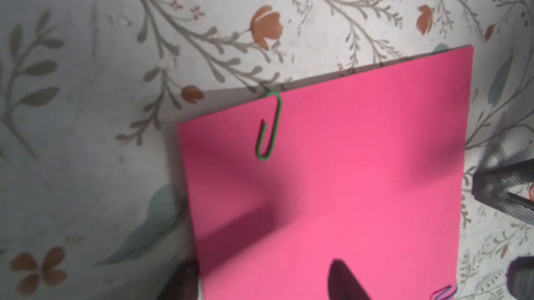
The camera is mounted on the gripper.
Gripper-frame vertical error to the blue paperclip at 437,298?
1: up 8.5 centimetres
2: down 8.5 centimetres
2: down 8.5 centimetres
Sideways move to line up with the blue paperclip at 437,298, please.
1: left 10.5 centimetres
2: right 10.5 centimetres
2: right 10.5 centimetres
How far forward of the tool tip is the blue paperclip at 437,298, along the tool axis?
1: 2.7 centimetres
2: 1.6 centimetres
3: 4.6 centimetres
3: 4.6 centimetres
